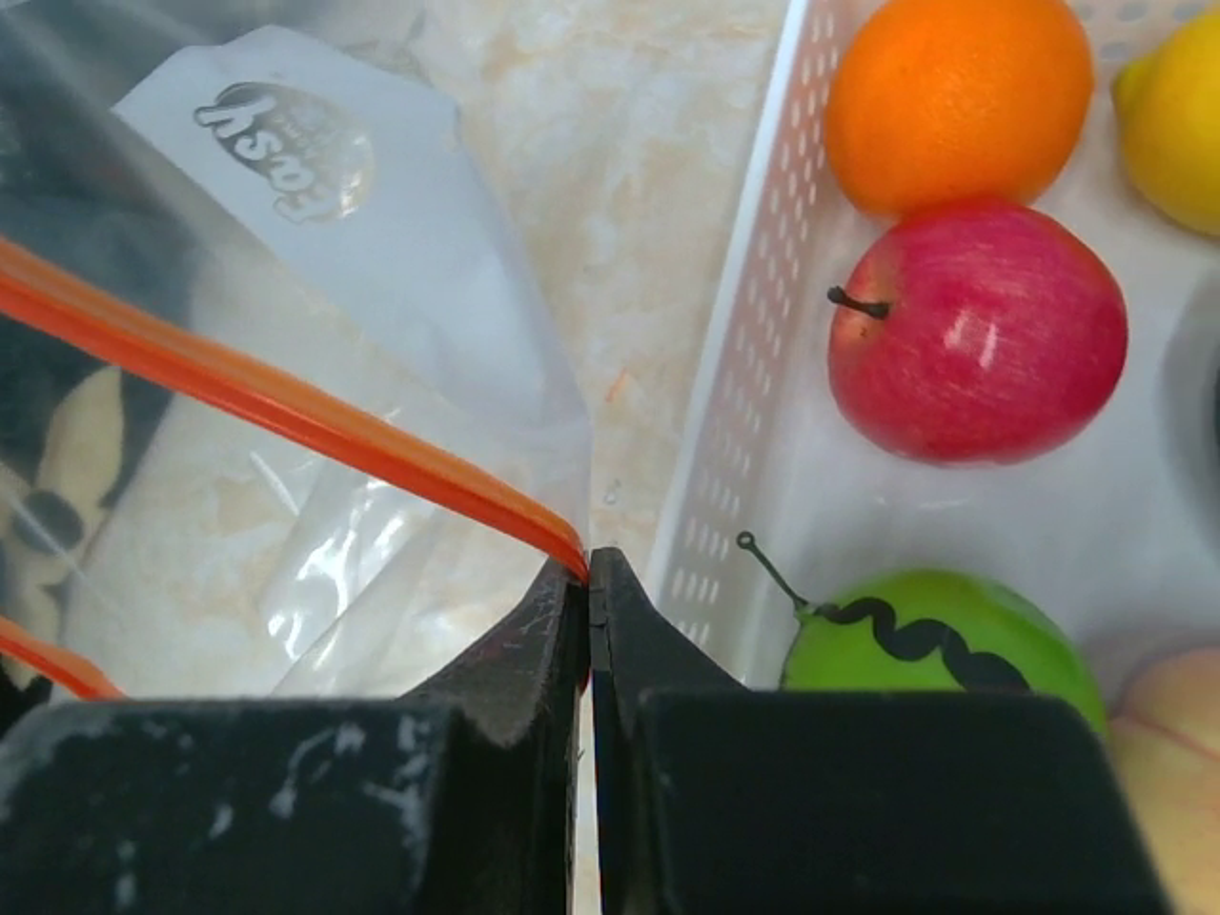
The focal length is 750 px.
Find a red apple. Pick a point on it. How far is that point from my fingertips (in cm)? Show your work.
Where the fingertips would meet: pixel (591, 565), depth ≈ 14.9 cm
Red apple: pixel (980, 319), depth ≈ 19.6 cm
Forward = object depth - fingertip depth = 19.6 - 14.9 = 4.7 cm
Right of the fingertips ≈ 10.2 cm
Down from the fingertips ≈ -5.8 cm
Straight-line distance = √(forward² + right² + down²) = √(4.7² + 10.2² + (-5.8)²) = 12.6 cm
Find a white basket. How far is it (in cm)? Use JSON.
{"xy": [772, 466], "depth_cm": 27.8}
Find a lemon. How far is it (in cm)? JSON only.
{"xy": [1167, 94], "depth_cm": 21.3}
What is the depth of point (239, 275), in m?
0.376
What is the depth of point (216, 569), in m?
0.354
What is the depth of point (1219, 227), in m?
0.225
